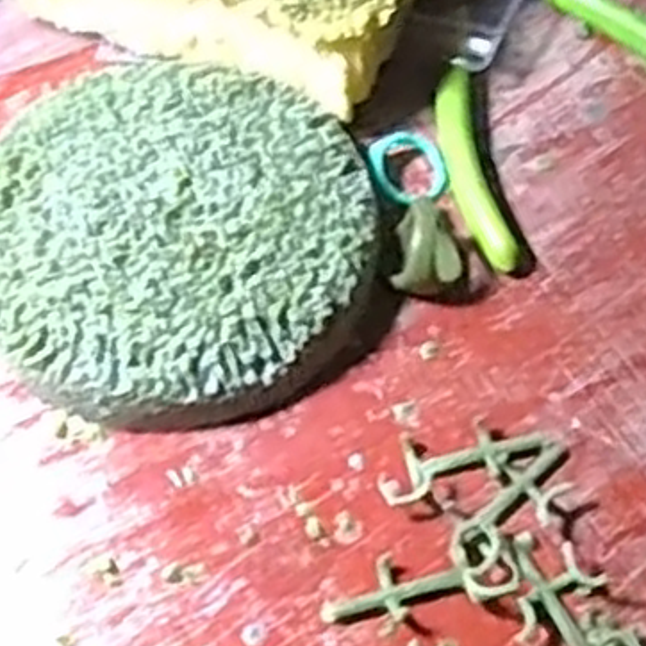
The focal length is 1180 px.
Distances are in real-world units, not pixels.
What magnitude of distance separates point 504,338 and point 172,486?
0.09 m

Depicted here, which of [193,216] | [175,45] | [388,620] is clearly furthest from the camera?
[175,45]

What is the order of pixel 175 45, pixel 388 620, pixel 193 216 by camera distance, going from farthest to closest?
pixel 175 45 > pixel 193 216 > pixel 388 620

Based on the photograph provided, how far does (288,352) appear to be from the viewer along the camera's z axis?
0.959 feet

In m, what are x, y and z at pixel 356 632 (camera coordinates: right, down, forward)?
(0.008, 0.071, 0.273)

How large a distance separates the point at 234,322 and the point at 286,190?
0.04 m

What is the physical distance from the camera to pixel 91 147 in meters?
0.31

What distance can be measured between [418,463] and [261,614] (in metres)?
0.05

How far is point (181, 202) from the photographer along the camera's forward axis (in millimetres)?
304

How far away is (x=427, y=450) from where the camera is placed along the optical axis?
0.967 feet

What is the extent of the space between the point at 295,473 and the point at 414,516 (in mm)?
31

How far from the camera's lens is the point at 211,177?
30.7 centimetres

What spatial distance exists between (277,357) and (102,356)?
0.04m

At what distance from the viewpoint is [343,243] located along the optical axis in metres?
0.30

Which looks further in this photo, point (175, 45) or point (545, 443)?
point (175, 45)

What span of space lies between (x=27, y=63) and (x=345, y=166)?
0.11 meters

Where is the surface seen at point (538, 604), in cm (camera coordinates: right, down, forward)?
(5.0, 6.5, 27.3)

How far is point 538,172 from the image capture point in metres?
0.34

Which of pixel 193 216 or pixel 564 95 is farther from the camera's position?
pixel 564 95

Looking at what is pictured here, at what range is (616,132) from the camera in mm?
344

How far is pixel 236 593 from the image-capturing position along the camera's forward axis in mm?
278

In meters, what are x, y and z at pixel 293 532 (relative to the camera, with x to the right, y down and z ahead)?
(-0.007, 0.050, 0.285)
